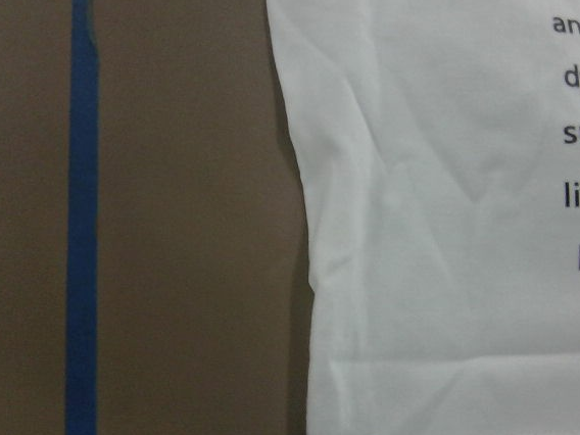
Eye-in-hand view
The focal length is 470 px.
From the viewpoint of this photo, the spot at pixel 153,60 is 177 mm away.
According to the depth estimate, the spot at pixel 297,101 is 174 mm from the camera.
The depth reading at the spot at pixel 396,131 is 173 mm.
